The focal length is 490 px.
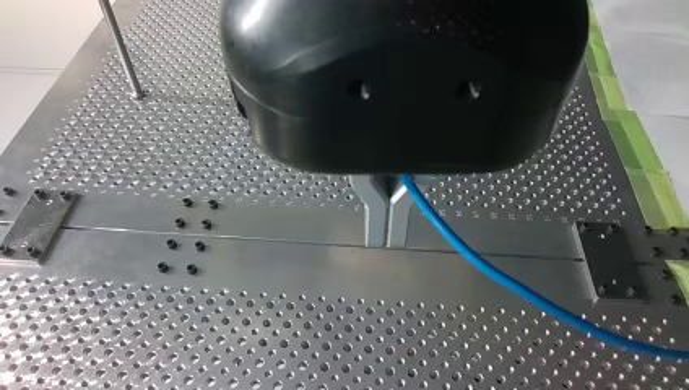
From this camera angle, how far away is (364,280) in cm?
51.4

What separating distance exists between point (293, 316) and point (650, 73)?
2.219ft

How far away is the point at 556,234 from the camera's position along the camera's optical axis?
558 millimetres

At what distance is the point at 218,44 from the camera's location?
2.608 ft

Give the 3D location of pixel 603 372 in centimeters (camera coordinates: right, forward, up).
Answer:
(23.3, 45.5, -14.9)

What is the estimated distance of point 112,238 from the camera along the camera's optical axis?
0.543 meters

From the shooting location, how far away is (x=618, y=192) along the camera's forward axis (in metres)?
0.602

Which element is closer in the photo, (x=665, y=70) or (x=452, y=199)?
(x=452, y=199)

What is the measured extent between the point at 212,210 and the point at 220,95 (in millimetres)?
219

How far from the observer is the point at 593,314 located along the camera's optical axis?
49.4 centimetres

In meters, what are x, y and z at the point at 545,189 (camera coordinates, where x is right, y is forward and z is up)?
(0.237, 0.602, 0.026)

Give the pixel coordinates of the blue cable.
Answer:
[502, 278]

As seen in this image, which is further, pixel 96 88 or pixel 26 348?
pixel 96 88

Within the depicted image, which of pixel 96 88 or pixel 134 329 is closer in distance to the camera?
pixel 134 329

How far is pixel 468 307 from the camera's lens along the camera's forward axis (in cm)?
49.6

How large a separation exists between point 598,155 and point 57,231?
659 millimetres

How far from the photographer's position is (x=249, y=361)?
17.92 inches

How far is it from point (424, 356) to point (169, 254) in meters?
0.286
